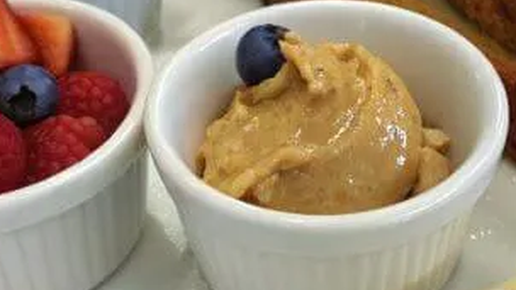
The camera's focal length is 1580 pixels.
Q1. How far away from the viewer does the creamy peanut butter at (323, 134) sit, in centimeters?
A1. about 27.4 centimeters

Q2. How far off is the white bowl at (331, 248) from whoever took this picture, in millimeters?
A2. about 267 millimeters

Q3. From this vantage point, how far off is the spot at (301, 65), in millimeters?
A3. about 277 millimeters

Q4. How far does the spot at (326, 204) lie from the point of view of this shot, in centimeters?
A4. about 27.1 centimeters

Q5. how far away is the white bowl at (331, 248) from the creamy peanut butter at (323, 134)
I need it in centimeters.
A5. about 2.0 centimeters

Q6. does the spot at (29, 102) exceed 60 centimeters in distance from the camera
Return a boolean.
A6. false

